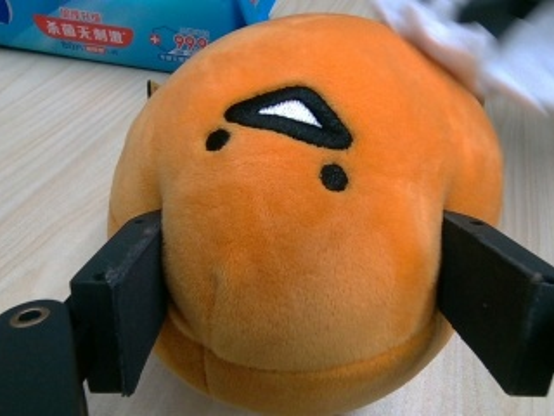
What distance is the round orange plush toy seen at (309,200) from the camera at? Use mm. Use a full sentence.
Measured from the camera, the round orange plush toy seen at (309,200) is 74 millimeters away.
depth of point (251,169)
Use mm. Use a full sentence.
Point (251,169) is at a depth of 75 millimeters.
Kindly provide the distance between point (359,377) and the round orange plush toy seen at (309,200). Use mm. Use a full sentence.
The vector from point (359,377) to the round orange plush toy seen at (309,200) has a length of 37 millimeters.
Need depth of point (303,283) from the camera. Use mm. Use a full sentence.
The photo places point (303,283) at a depth of 71 millimeters.
